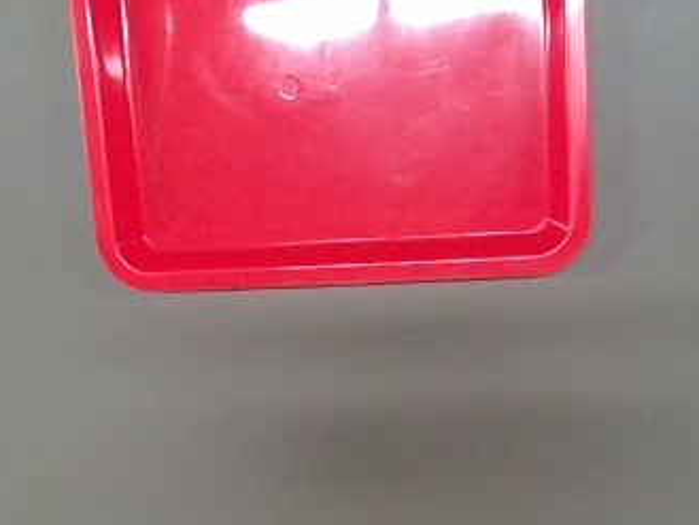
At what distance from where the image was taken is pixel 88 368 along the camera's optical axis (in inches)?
24.16

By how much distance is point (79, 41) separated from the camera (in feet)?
1.810

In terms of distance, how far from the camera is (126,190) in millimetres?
576

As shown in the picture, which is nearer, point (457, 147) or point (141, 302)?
point (457, 147)

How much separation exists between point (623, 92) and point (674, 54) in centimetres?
4.0

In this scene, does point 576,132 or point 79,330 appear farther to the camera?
point 79,330

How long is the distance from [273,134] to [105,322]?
0.186 meters

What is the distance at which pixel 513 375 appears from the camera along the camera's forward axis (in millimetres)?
574

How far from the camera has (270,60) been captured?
0.561 metres

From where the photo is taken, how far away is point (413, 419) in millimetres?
588

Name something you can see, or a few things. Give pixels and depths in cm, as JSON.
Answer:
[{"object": "red tray", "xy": [336, 66], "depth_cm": 55.6}]

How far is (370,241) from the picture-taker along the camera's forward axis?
571 millimetres

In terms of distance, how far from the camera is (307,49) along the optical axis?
0.557m

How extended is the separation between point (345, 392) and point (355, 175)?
0.155 meters

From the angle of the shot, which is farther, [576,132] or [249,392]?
[249,392]

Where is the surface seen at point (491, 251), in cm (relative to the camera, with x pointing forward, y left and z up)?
(54.9, -9.5, 0.7)

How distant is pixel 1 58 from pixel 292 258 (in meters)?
0.250

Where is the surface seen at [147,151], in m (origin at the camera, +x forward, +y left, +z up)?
(0.582, 0.141, 0.077)
